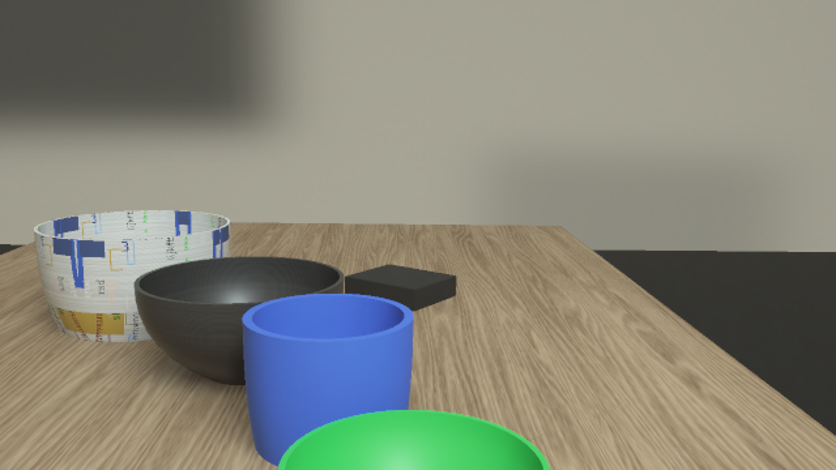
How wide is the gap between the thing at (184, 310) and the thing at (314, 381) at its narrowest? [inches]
0.3 inches
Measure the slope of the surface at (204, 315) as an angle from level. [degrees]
87°
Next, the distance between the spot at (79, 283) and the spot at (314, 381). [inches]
11.1 inches
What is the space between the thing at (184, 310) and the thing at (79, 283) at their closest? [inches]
1.0 inches
